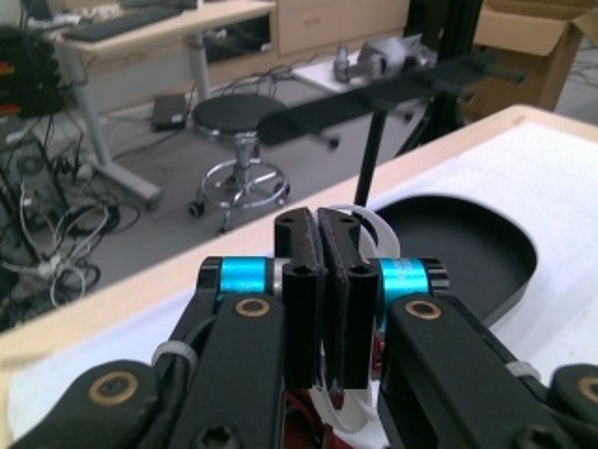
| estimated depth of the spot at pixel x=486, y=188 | 54cm |
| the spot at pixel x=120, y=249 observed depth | 141cm |
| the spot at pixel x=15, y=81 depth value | 217cm |
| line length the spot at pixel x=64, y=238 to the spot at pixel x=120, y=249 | 23cm |
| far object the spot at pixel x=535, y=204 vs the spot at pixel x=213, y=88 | The spot at pixel x=213, y=88 |
